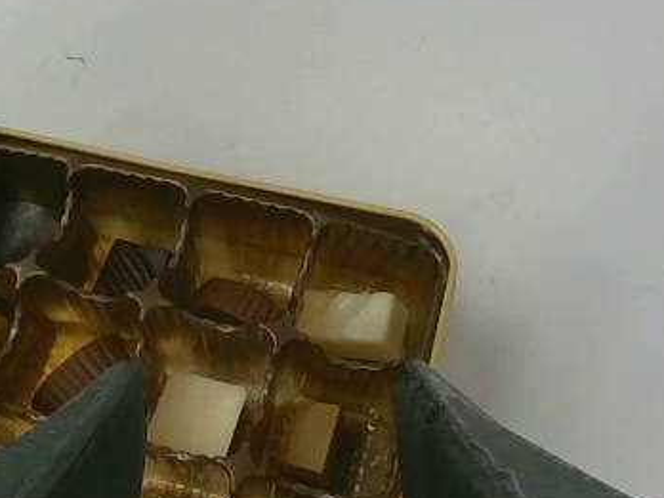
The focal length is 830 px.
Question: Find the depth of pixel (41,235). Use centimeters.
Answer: 28.6 centimeters, roughly.

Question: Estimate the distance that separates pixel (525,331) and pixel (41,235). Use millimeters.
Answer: About 178 millimeters.

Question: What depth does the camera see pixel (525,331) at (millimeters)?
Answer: Pixel (525,331) sits about 307 millimeters away.

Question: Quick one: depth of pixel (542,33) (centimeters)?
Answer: It's about 36.6 centimeters away.

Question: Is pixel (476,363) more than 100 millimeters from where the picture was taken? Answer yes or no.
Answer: Yes.

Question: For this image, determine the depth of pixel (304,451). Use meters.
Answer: Maybe 0.255 meters.

